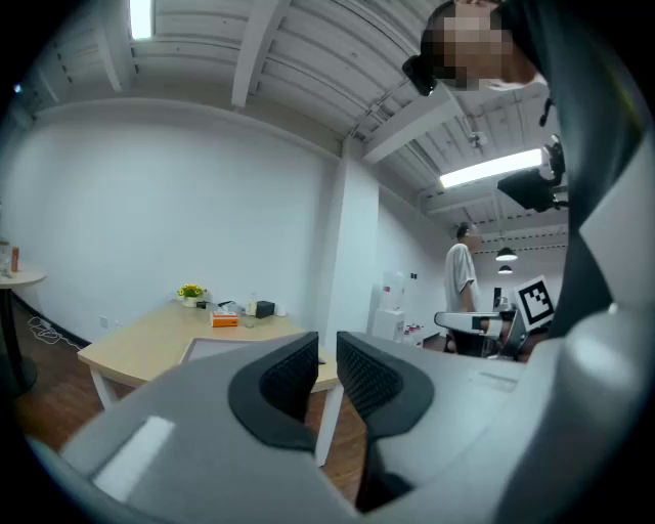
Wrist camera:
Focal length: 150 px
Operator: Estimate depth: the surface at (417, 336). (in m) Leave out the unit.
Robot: 2.26
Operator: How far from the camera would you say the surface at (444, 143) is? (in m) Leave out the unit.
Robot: 1.47
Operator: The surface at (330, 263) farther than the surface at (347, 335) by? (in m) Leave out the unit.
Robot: 1.42
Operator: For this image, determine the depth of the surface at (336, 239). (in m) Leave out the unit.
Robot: 1.51
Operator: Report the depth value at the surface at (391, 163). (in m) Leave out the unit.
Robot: 2.08
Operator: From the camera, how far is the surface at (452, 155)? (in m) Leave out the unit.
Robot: 1.59
